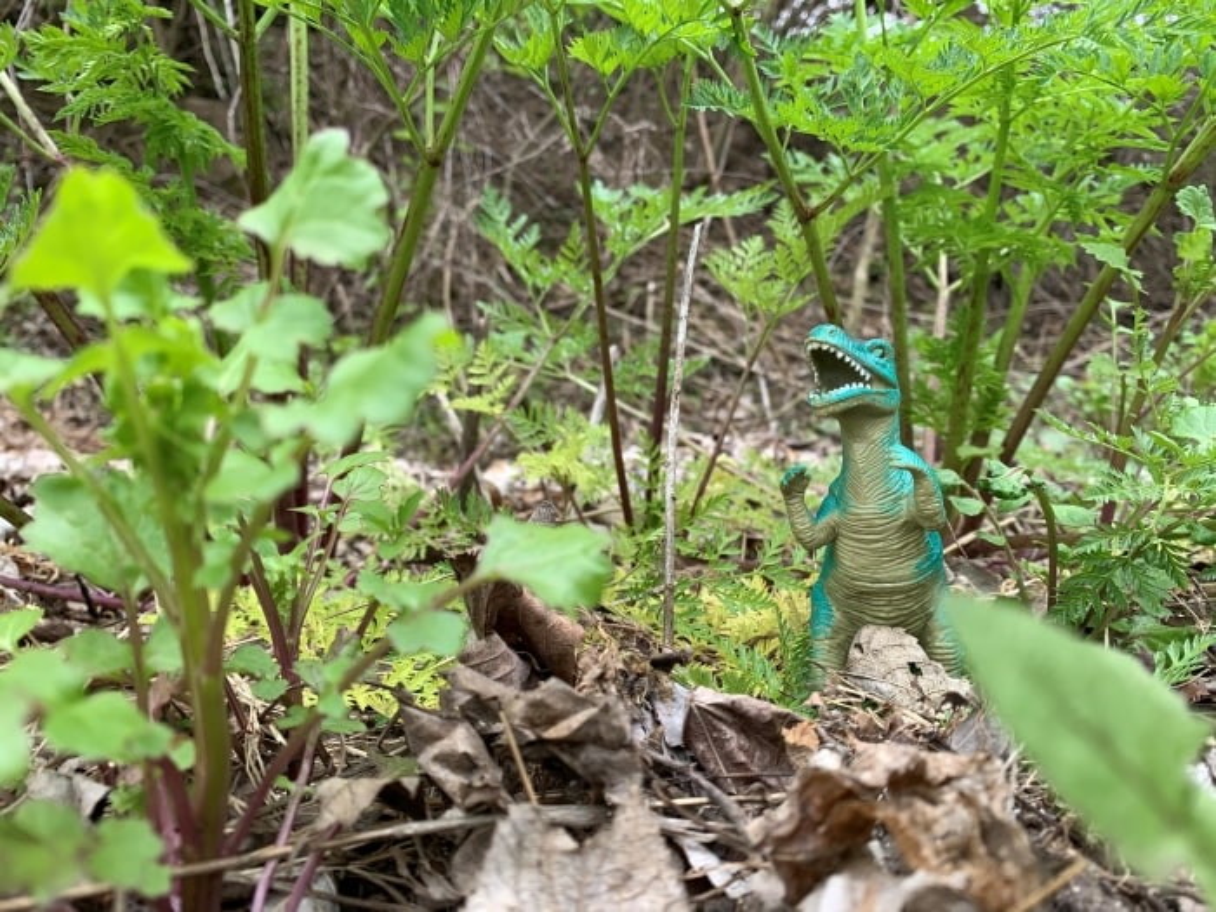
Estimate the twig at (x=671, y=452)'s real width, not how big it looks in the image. 0.004 metres, roughly.
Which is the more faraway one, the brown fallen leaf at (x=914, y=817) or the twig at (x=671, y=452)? The twig is deeper.
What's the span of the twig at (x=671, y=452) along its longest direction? It's 0.161 metres long.
